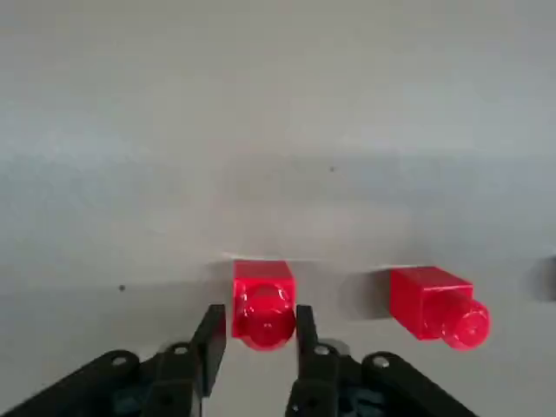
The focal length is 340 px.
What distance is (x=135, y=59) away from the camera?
187 mm

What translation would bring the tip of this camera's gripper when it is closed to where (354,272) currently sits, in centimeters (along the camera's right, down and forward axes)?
(5.6, -1.3, 5.8)

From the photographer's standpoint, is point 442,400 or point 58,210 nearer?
point 442,400

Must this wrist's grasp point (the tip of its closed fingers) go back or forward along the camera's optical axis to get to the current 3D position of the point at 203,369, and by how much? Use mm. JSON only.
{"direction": "back", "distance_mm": 41}

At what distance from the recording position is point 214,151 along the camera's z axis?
0.649 feet

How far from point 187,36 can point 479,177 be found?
202 mm

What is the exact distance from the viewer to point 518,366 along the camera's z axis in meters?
0.236

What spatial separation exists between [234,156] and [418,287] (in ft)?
0.419

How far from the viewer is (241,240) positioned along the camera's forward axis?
20.4cm

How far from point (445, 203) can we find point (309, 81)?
0.383 ft

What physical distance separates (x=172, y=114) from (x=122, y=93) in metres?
0.029

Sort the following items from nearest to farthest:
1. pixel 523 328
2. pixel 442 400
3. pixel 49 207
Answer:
pixel 442 400, pixel 49 207, pixel 523 328

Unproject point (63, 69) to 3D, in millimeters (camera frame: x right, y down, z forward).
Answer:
(-118, -79, 183)

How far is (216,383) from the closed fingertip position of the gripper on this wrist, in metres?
0.084

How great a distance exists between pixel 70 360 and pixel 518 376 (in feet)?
0.972

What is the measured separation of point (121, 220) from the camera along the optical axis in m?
0.194

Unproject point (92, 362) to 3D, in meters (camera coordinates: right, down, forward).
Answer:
(-0.057, 0.046, 0.102)

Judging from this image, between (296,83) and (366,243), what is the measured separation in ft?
0.350

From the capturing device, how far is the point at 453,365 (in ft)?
0.750

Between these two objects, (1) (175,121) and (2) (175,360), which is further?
(1) (175,121)

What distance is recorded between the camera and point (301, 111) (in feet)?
0.660

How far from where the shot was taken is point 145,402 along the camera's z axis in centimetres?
7.8

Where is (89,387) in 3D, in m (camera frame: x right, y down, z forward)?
(-0.051, 0.047, 0.090)

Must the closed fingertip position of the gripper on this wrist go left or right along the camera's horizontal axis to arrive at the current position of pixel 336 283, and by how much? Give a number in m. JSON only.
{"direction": "right", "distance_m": 0.044}

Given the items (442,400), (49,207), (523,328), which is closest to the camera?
(442,400)

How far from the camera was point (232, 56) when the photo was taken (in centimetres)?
19.4
